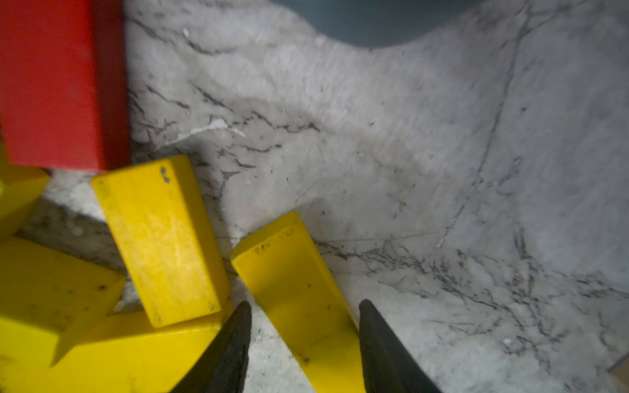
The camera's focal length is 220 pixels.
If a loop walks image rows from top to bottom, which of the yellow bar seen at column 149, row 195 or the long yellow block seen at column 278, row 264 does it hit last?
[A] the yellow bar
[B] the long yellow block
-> B
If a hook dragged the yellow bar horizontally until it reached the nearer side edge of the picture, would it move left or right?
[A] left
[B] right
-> A
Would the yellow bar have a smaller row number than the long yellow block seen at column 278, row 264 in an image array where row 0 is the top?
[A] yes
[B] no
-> A
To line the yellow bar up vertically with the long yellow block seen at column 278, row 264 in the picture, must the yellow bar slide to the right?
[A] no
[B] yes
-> B
